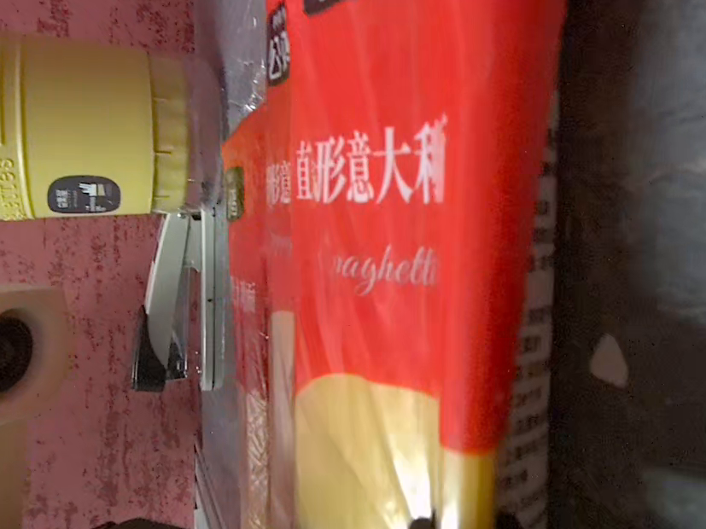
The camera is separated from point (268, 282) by 8 inches.
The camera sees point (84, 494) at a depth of 25 inches.
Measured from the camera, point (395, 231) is 4 inches away.
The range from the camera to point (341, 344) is 5 inches.
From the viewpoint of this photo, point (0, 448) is 7 inches away.
